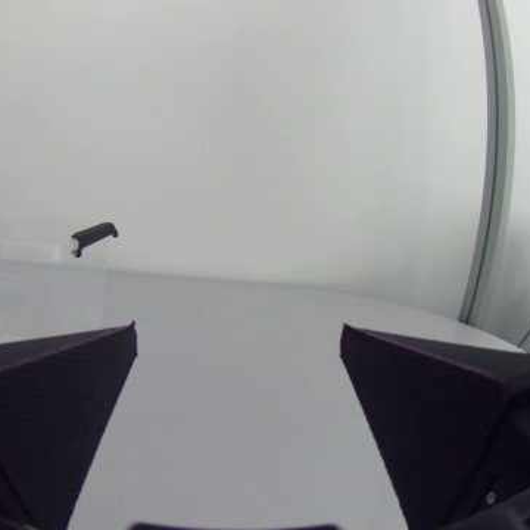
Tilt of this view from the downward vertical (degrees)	75
